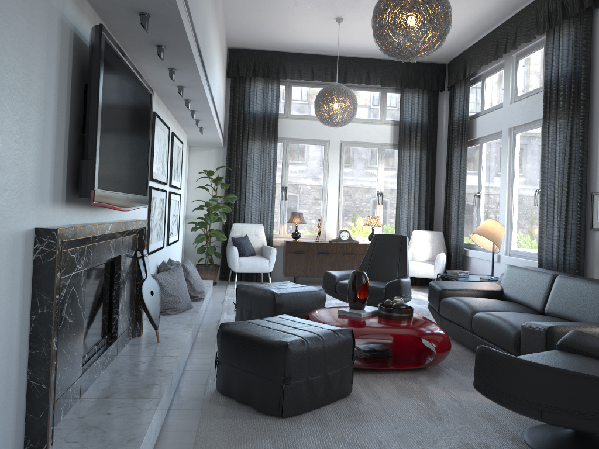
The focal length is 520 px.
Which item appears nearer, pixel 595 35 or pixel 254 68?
pixel 595 35

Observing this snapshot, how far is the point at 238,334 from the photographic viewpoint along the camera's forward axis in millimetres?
2749

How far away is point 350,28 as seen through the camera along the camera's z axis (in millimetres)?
6420

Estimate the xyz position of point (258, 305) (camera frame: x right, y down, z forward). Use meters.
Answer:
(-0.33, 0.82, 4.18)

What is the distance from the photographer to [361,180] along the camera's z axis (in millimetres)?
7665

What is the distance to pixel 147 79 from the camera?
11.8 feet

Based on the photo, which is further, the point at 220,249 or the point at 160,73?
the point at 220,249

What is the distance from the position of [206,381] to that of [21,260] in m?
1.63

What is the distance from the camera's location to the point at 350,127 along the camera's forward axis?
7635 millimetres

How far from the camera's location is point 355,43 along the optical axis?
274 inches

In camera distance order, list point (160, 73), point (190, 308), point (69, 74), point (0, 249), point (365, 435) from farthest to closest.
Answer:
point (190, 308)
point (160, 73)
point (365, 435)
point (69, 74)
point (0, 249)

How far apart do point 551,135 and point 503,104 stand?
1262 millimetres

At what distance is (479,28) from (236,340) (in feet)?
16.9

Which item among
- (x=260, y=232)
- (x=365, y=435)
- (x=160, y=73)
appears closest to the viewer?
(x=365, y=435)

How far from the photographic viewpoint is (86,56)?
2270 mm

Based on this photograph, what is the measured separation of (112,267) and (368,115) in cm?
546

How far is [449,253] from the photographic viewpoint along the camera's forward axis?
7.32 m

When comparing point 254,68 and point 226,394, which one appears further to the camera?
point 254,68

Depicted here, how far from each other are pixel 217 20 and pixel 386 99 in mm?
3476

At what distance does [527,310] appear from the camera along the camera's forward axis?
394cm

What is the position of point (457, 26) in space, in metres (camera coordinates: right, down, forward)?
(1.89, -2.12, 6.19)

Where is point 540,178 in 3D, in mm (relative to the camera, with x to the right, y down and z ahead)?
(2497, -261, 5377)

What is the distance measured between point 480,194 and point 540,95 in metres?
1.68
